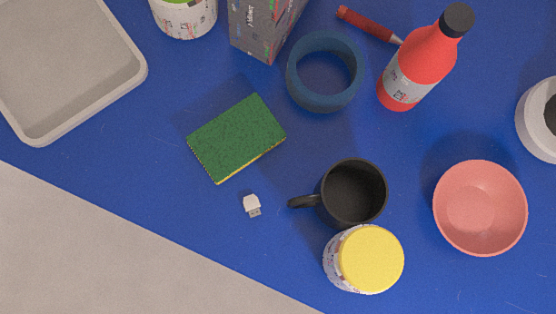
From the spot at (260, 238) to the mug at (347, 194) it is 12cm.
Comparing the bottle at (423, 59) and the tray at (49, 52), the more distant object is the tray.
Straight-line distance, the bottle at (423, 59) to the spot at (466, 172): 19cm.
